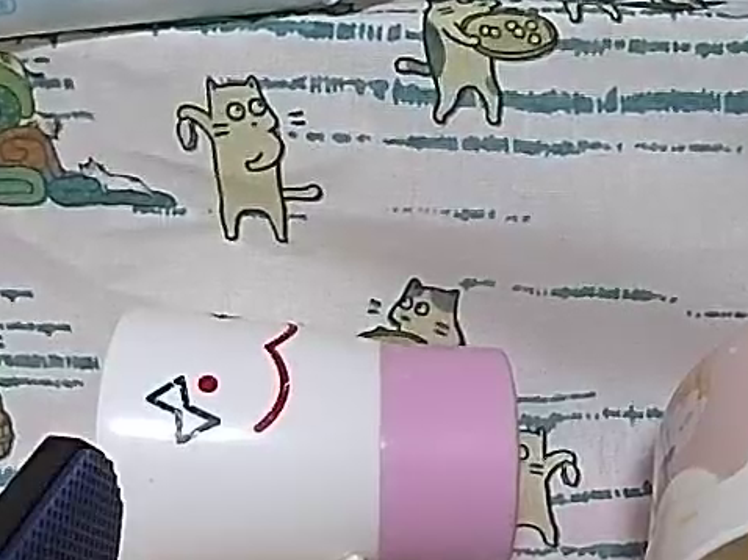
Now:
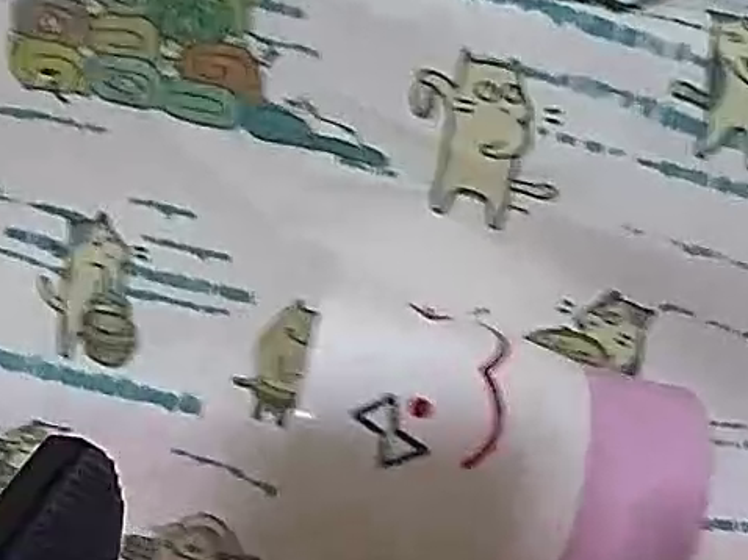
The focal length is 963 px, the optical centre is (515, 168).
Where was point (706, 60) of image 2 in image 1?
[420, 33]
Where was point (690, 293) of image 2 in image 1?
[483, 261]
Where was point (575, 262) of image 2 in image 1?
[363, 255]
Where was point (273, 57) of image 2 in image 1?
[59, 128]
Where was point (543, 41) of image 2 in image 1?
[272, 53]
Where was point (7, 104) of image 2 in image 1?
out of view
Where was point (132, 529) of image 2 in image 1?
out of view
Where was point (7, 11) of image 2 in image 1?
out of view
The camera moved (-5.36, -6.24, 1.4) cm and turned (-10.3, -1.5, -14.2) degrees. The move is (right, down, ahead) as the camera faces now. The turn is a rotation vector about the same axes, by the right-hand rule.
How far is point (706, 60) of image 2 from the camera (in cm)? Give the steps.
Same point in image 1: (420, 33)
Lens distortion: small
Corrected for the turn = (420, 33) rotated by (10.3, 1.5, 14.2) degrees = (501, -165)
Shift in y = -165 - 60 = -225 px
Pixels from centre = -165 - 168 = -333 px
Depth = (focal length · move down - pixels from centre · move ahead) / shift = (963 · (-6.24) - (-333) · 1.4) / (-225) = (-6009.12 - (-466.2)) / (-225) = -5542.92 / (-225) = 24.6 cm
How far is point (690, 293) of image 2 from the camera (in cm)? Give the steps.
Same point in image 1: (483, 261)
Lens distortion: small
Corrected for the turn = (483, 261) rotated by (10.3, 1.5, 14.2) degrees = (508, 82)
Shift in y = 82 - 293 = -211 px
Pixels from centre = 82 - 168 = -86 px
Depth = (focal length · move down - pixels from centre · move ahead) / shift = (963 · (-6.24) - (-86) · 1.4) / (-211) = (-6009.12 - (-120.4)) / (-211) = -5888.72 / (-211) = 27.9 cm
